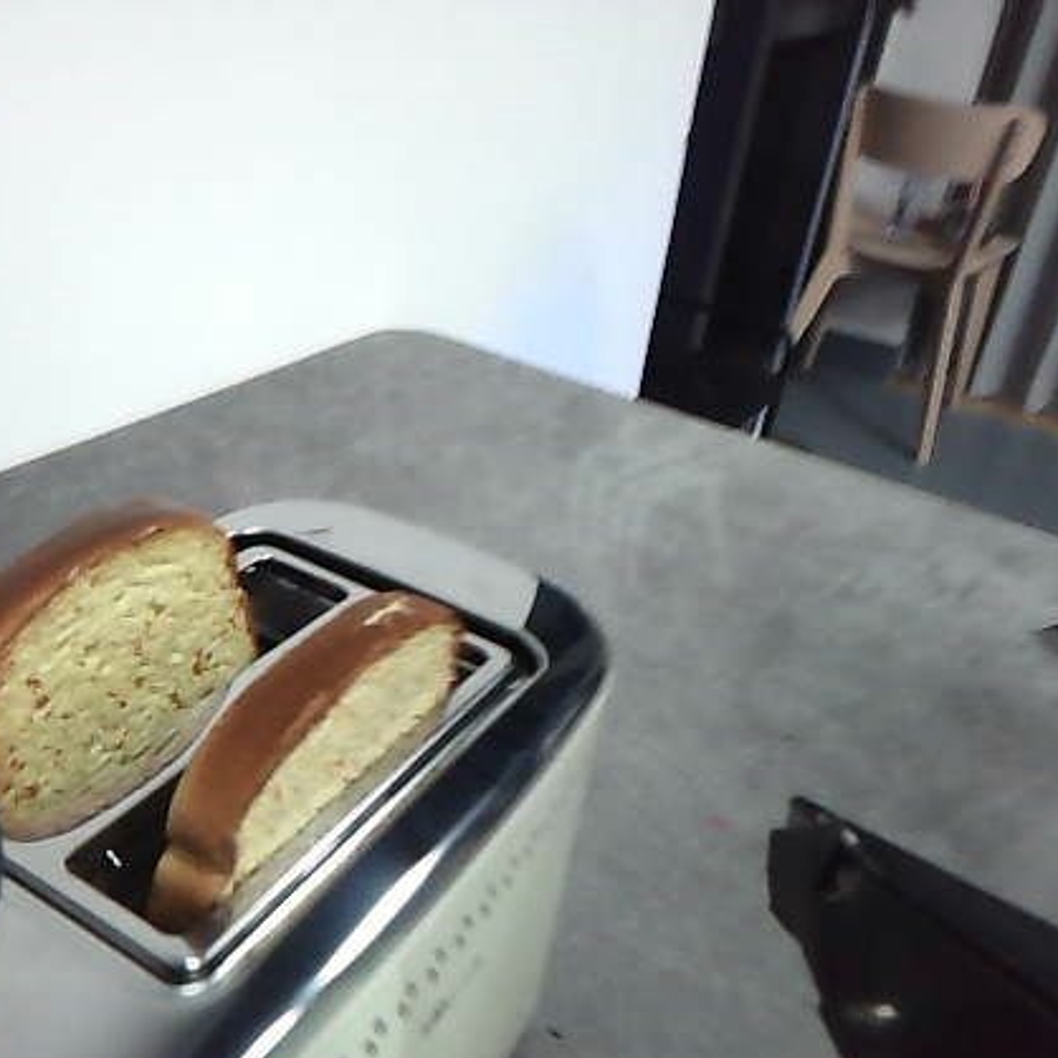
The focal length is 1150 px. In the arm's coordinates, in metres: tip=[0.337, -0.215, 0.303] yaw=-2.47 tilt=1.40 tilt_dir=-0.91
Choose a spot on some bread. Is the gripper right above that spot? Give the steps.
Bread: pixel (92, 661)
Going straight down, the gripper lands: below the picture
Error right in the picture: about -0.077 m
Error up in the picture: about 0.153 m
Picture right, in the arm's axes = (cos(yaw), sin(yaw)) = (cos(-2.47), sin(-2.47)) = (-0.783, -0.622)
Picture up, in the arm's axes = (-sin(yaw), cos(yaw)) = (0.622, -0.783)
Move = error right * picture right + error up * picture up = -0.077 * (-0.783, -0.622) + 0.153 * (0.622, -0.783) = (0.155, -0.072) m
New position = tip + move = (0.337, -0.215) + (0.155, -0.072) = (0.492, -0.287) m
Distance to move = sqrt(0.155^2 + (-0.072)^2) = 0.171 m
Lined up (within 0.02 m)? 0.171 >= 0.02, so no
